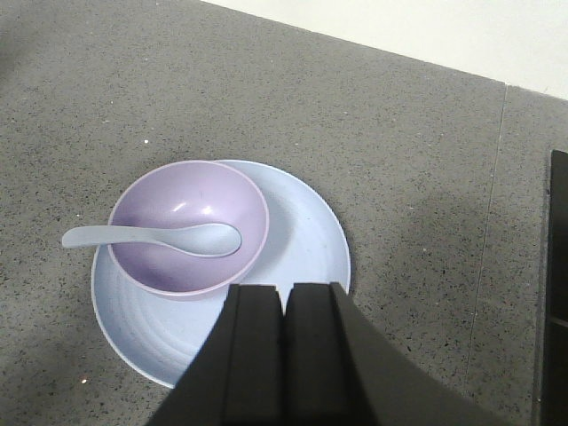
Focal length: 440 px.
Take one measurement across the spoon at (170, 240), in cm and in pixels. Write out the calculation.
True size ≈ 14.4 cm
Edges: (62, 240), (240, 240)
Size in the image = 240 - 62 = 178 px
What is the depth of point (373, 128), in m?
0.520
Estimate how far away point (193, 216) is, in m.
0.416
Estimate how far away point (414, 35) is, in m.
0.578
